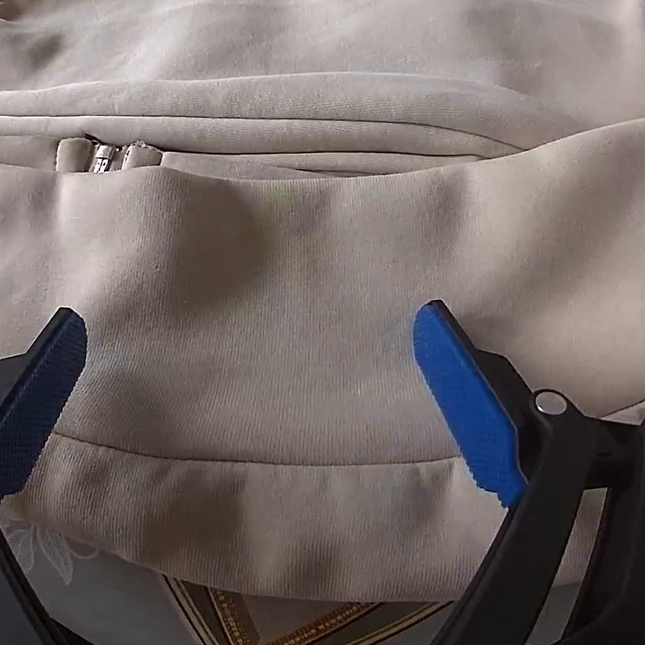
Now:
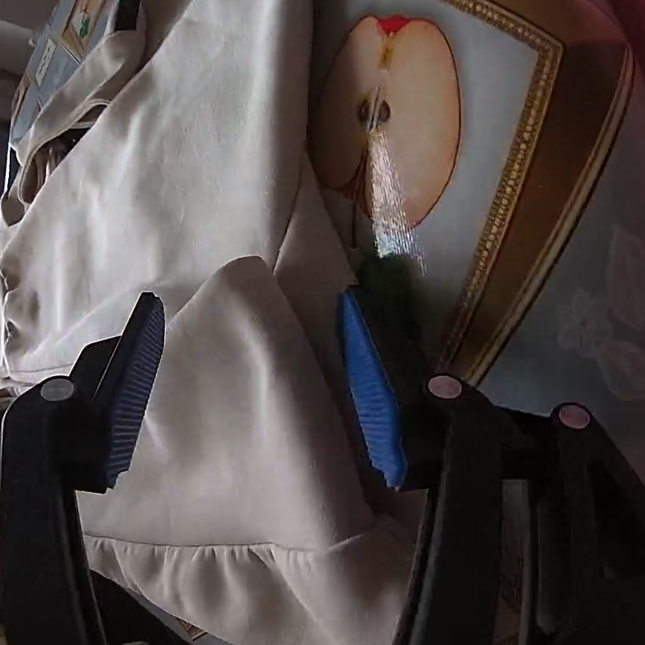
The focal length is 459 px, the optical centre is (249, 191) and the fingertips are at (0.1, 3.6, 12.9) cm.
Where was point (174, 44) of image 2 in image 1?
out of view
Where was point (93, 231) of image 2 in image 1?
[304, 13]
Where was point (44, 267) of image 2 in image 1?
[105, 17]
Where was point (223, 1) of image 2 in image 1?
out of view
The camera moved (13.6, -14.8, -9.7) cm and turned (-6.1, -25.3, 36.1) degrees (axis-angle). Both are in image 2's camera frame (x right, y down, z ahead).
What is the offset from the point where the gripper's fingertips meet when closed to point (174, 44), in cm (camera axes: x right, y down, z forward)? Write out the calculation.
Match in image 1: out of view, so can't triangulate
Estimated depth ~ 21.8 cm
Right of the camera ~ -3.7 cm
Down from the camera ~ -7.3 cm
Offset = (right, down, depth) - fingertips = (-3.7, -7.3, 21.8) - (0.1, 3.6, 12.9) = (-3.8, -10.9, 8.9) cm
Between the fingers? no
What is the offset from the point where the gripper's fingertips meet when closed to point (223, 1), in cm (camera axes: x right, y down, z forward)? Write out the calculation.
Match in image 1: out of view, so can't triangulate
Estimated depth ~ 18.8 cm
Right of the camera ~ -1.1 cm
Down from the camera ~ -8.3 cm
Offset = (right, down, depth) - fingertips = (-1.1, -8.3, 18.8) - (0.1, 3.6, 12.9) = (-1.2, -11.9, 5.9) cm
Between the fingers? no
